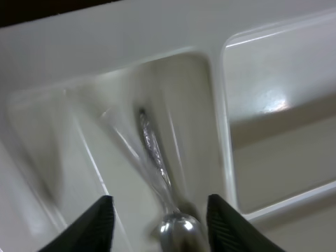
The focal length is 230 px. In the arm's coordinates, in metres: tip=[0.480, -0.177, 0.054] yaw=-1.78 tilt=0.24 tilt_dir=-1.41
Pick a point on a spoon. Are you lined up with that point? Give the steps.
Spoon: pixel (150, 151)
Spot straight below the gripper: (141, 144)
Offset right in the image ≈ 0.007 m
Offset up in the image ≈ -0.005 m
Image right, in the arm's axes = (cos(yaw), sin(yaw)) = (cos(-1.78), sin(-1.78)) = (-0.208, -0.978)
Image up, in the arm's axes = (-sin(yaw), cos(yaw)) = (0.978, -0.208)
Move = offset right × image right + offset up × image up = 0.007 × (-0.208, -0.978) + (-0.005) × (0.978, -0.208) = (-0.006, -0.006) m
Target = tip + move = (0.480, -0.177) + (-0.006, -0.006) = (0.474, -0.183) m
Distance to move = √((-0.006)² + (-0.006)²) = 0.008 m
Lined up (within 0.02 m)? 0.008 < 0.02, so yes
